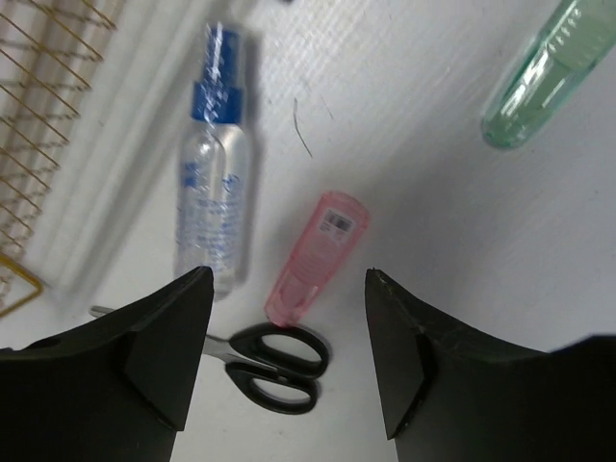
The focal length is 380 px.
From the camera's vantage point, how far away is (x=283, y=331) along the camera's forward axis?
221mm

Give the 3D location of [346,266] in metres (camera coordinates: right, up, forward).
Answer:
(0.025, -0.017, 0.206)

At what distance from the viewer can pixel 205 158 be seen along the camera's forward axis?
17.1 centimetres

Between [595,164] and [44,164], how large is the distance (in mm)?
283

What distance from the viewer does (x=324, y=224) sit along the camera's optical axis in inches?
7.36

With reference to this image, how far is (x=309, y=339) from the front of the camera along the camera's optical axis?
8.74 inches

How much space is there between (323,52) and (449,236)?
10.8cm

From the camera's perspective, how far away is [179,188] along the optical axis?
0.604ft

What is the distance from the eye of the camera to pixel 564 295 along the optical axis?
19.4cm

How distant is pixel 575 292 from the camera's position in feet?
0.63

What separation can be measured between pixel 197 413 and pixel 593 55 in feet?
0.97

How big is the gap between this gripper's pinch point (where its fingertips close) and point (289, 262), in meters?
0.06

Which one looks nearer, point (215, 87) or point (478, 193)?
point (215, 87)

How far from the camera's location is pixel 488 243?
19.0 centimetres

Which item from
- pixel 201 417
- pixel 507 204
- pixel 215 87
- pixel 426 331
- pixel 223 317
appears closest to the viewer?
pixel 426 331

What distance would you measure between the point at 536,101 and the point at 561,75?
0.01m

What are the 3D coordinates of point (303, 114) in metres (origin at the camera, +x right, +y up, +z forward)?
(0.001, 0.058, 0.181)

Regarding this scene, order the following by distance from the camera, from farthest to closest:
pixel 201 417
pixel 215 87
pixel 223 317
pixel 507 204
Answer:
pixel 201 417, pixel 223 317, pixel 507 204, pixel 215 87

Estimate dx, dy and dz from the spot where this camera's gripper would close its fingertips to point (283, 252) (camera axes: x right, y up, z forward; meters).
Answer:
(-0.004, 0.007, 0.060)

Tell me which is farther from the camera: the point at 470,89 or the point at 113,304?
the point at 113,304

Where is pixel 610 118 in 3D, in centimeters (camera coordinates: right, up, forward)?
(13.4, 5.0, 16.2)

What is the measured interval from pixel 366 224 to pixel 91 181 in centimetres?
15.5

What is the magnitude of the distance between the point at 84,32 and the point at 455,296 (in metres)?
0.23

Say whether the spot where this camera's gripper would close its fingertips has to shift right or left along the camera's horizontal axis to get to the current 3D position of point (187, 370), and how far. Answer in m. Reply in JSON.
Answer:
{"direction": "left", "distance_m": 0.031}

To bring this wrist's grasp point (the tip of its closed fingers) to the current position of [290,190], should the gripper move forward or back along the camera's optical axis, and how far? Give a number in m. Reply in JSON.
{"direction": "forward", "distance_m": 0.046}

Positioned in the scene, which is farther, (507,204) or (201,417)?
(201,417)

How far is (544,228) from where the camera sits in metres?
0.18
